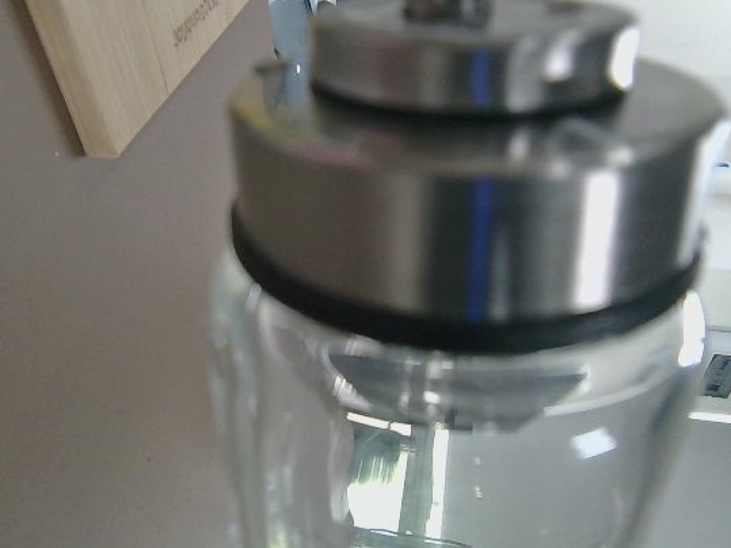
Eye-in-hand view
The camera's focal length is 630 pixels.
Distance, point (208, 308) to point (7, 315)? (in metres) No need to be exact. ~0.21 metres
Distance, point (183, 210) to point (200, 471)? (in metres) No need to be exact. ~0.21 metres
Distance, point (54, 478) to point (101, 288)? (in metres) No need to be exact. ~0.10 metres
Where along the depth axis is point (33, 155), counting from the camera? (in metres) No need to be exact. ~0.27 metres
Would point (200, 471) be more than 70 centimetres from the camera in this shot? Nope
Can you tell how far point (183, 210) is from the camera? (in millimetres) ~414 millimetres
